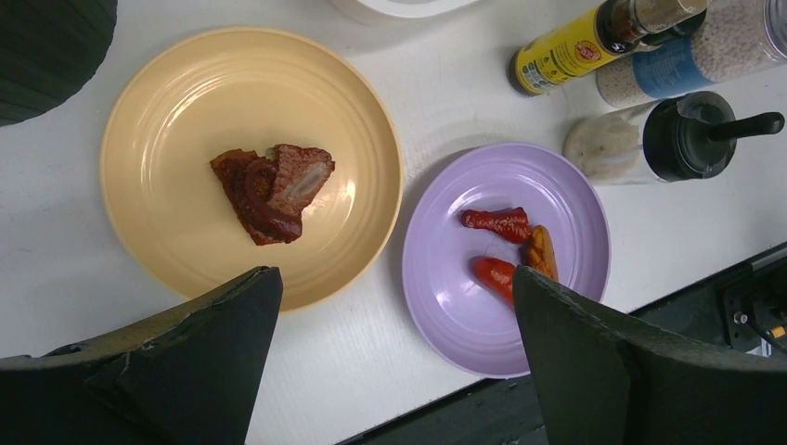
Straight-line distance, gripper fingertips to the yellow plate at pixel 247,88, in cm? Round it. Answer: 21
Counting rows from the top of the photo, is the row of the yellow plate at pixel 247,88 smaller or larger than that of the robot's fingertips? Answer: smaller
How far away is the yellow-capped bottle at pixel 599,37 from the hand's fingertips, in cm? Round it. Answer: 22
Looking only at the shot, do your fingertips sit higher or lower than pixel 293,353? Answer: higher
